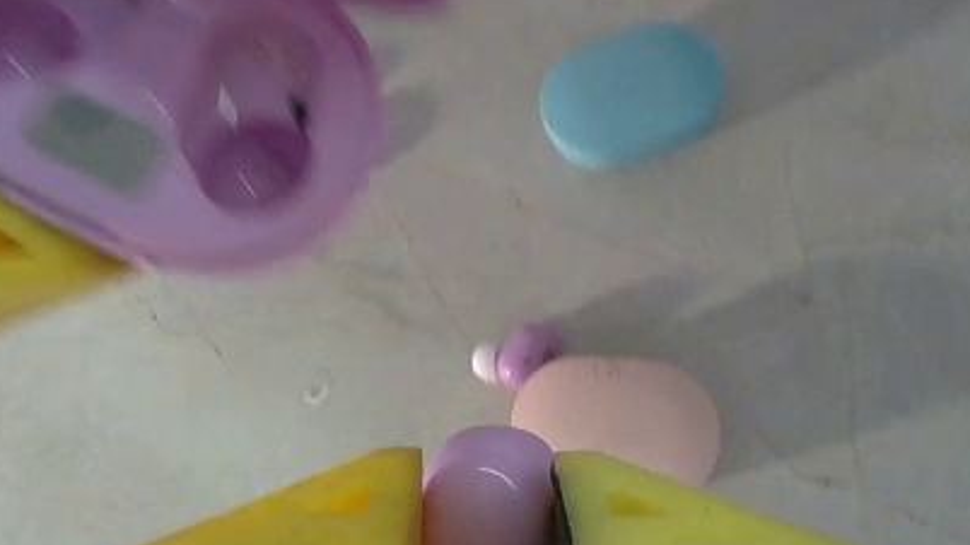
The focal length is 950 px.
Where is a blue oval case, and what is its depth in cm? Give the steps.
Location: (630, 95)
Opposite edges: (543, 125), (723, 65)
Span in pixels = √((723 − 543)² + (125 − 65)²) = 190 px
Actual span ≈ 6.1 cm
Depth = focal length × actual span / span in pixels = 950 × 6.1 / 190 = 30.5 cm
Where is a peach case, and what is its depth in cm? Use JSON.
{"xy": [618, 418], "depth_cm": 26.9}
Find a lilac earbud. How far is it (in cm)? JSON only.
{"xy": [488, 531], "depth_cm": 8.7}
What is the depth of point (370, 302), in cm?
32.1
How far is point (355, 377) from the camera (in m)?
0.313
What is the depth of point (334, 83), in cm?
11.5
